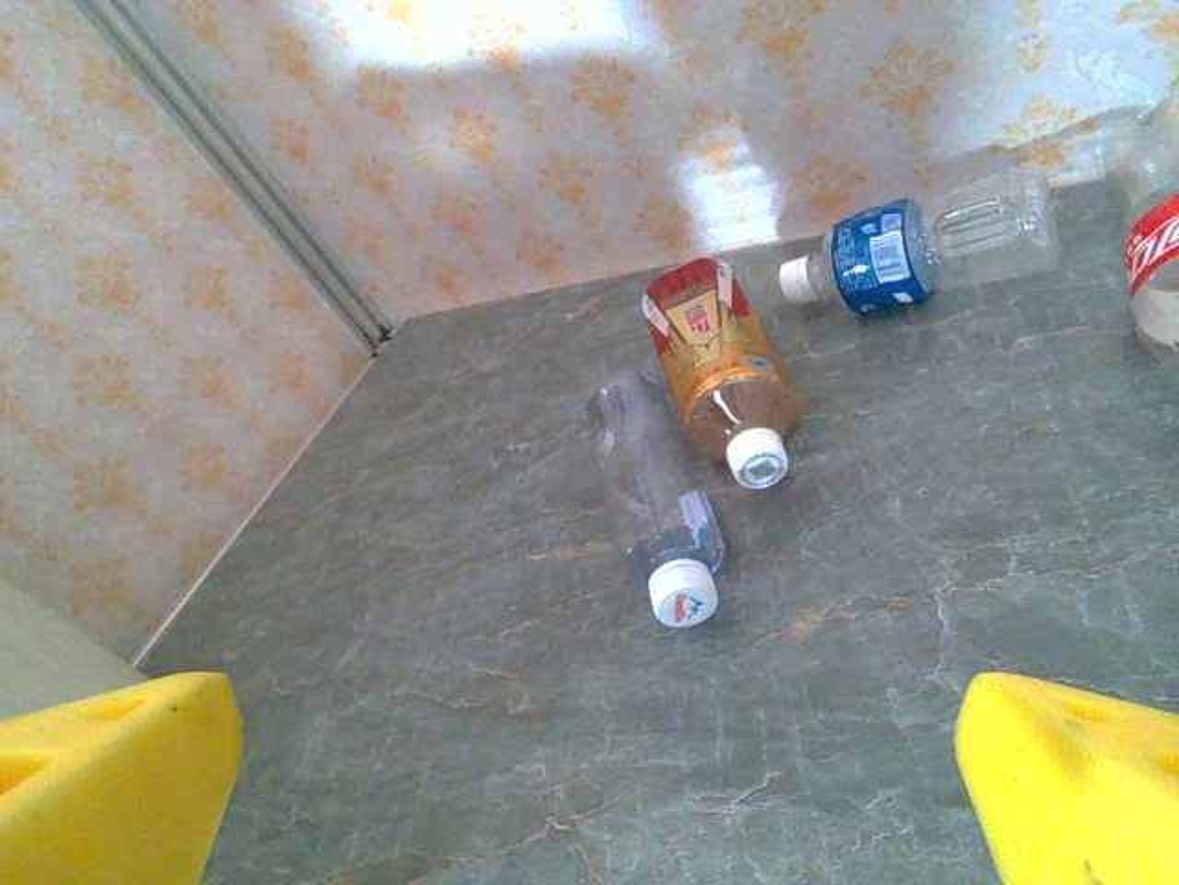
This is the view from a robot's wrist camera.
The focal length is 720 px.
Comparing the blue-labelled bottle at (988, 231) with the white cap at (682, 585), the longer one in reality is the blue-labelled bottle.
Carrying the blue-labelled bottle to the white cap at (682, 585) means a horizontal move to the left in the frame.
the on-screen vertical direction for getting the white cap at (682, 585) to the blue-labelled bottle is up
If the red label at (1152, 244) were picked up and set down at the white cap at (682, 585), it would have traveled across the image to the left.
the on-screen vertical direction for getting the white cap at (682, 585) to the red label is up
